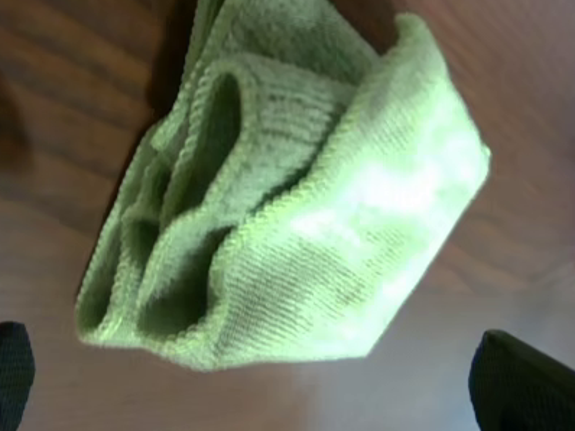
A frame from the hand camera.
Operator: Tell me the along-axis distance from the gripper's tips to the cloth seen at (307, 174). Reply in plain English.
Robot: The forward distance from the fingertips along the approach axis to the cloth seen at (307, 174) is 3.9cm.
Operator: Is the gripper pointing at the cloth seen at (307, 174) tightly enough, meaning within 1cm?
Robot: No
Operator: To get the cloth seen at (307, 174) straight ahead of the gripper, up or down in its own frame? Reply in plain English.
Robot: In the end effector's frame, pointing straight at the cloth seen at (307, 174) requires the gripper to move up.
